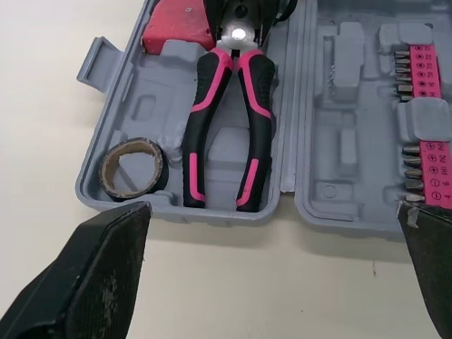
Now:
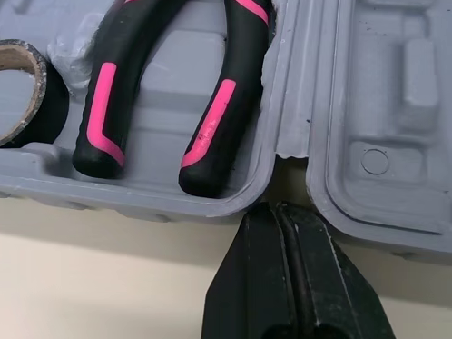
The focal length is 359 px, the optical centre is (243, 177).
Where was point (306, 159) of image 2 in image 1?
[294, 192]
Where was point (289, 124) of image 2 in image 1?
[285, 176]
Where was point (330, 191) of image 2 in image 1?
[305, 205]
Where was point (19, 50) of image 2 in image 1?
[144, 143]
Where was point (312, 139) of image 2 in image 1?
[296, 182]
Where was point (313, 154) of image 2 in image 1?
[297, 189]
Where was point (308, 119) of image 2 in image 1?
[294, 173]
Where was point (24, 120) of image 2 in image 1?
[154, 179]
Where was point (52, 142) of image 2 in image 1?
[164, 189]
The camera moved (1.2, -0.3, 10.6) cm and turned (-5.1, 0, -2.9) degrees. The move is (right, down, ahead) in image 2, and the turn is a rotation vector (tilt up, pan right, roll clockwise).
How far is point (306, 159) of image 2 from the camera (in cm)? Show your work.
Same point in image 1: (294, 192)
Lens distortion: small
Corrected for the turn = (294, 192) rotated by (5.1, 0, 2.9) degrees = (294, 163)
Disparity in x = 294 - 306 = -12 px
Pixels from centre = 294 - 243 = 51 px
Depth = (focal length * move right - pixels from centre * move ahead) / disparity = (359 * 1.2 - 51 * 10.6) / (-12) = (430.8 - 540.6) / (-12) = -109.8 / (-12) = 9.2 cm
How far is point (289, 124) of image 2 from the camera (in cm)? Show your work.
Same point in image 1: (285, 176)
Lens distortion: small
Corrected for the turn = (285, 176) rotated by (5.1, 0, 2.9) degrees = (286, 146)
Disparity in y = 146 - 124 = 22 px
Pixels from centre = 146 - 177 = -31 px
Depth = (focal length * move down - pixels from centre * move ahead) / disparity = (359 * (-0.3) - (-31) * 10.6) / 22 = (-107.7 - (-328.6)) / 22 = 220.9 / 22 = 10.0 cm
